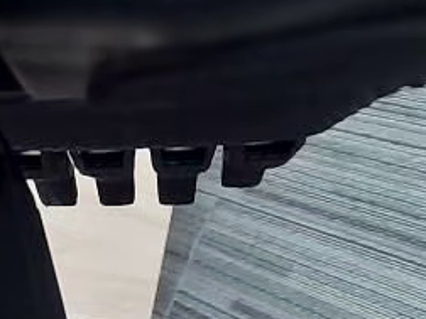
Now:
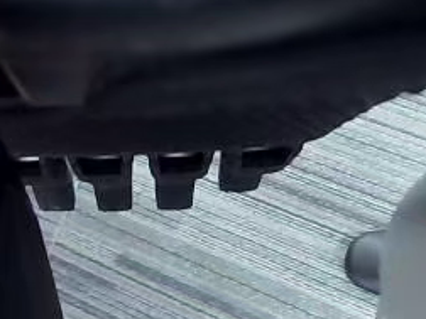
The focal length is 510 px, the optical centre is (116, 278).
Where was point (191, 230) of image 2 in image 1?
[301, 277]
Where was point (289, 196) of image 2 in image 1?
[402, 243]
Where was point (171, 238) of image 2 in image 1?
[282, 285]
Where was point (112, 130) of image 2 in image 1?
on the gripper
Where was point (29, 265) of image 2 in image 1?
on the gripper
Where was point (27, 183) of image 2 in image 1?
on the gripper
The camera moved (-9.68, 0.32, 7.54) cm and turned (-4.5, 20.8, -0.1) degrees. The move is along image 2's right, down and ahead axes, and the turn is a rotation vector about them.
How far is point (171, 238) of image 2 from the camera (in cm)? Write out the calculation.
Match in image 1: (282, 285)
Lens distortion: small
With the camera's turn undone = (282, 285) rotated by (4.5, -20.8, 0.1) degrees = (91, 245)
Parallax in x = 91 - 171 = -80 px
Pixels from centre = 91 - 116 = -25 px
Depth = (focal length * move right - pixels from centre * move ahead) / parallax = (510 * (-9.68) - (-25) * 7.54) / (-80) = (-4936.8 - (-188.5)) / (-80) = -4748.3 / (-80) = 59.4 cm
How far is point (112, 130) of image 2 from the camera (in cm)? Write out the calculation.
Match in image 1: it moves with the camera, so can't triangulate
Depth by eye ~ 7.0 cm
